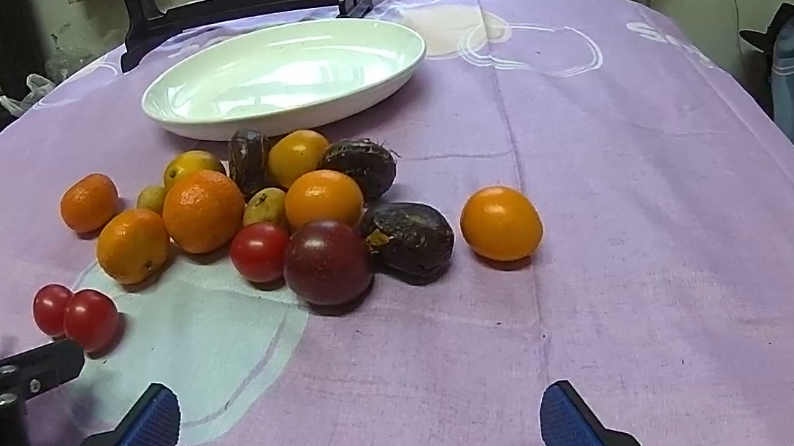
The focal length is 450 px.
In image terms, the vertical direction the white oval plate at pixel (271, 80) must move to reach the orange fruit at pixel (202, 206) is down.
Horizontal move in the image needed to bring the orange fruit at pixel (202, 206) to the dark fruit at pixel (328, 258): right.
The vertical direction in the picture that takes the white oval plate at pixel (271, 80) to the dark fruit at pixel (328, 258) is down.
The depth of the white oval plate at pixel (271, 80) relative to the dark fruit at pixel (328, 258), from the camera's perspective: farther.
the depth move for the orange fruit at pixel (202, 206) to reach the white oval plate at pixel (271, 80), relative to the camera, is farther
